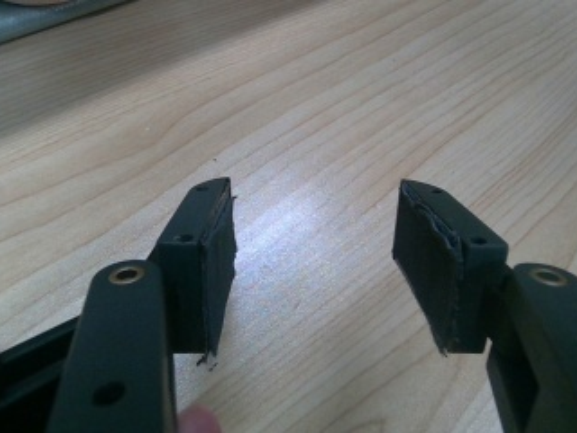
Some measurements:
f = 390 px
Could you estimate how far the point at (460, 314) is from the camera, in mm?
80 mm.
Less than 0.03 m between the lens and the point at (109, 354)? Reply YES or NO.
NO.
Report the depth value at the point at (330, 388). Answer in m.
0.118 m.
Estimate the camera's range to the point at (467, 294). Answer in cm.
7.8 cm.
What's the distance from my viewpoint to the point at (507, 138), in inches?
7.0 in.
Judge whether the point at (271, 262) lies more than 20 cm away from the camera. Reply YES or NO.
NO.
